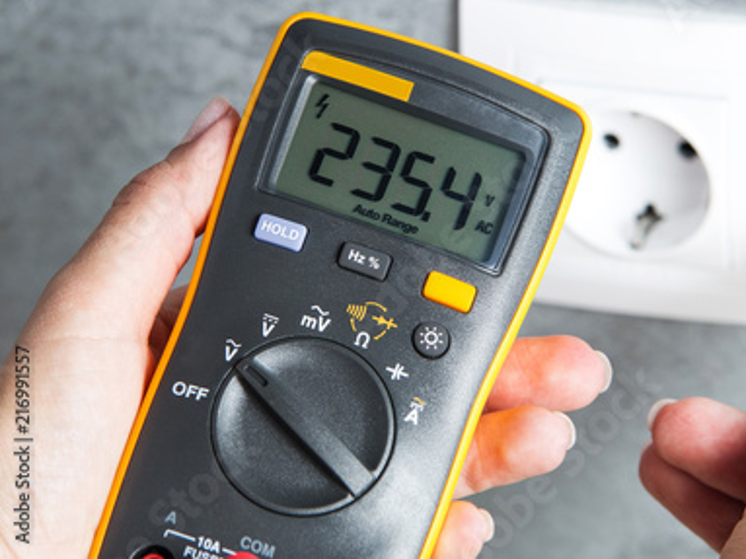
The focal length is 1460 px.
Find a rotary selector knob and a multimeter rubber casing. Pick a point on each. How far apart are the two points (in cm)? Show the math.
Rotary selector knob: at (302, 427), depth ≈ 29.7 cm
Multimeter rubber casing: at (345, 302), depth ≈ 30.6 cm
Gap in the image plane ≈ 2.6 cm
Depth gap = 30.6 - 29.7 = 0.9 cm
Distance = √(gap in the image plane² + depth gap²) = √(2.6² + 0.9²) = 2.8 cm
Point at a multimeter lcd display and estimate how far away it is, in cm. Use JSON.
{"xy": [398, 172], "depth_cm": 31.1}
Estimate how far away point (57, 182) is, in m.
0.389
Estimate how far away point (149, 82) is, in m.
0.371
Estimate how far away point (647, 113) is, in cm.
33.5
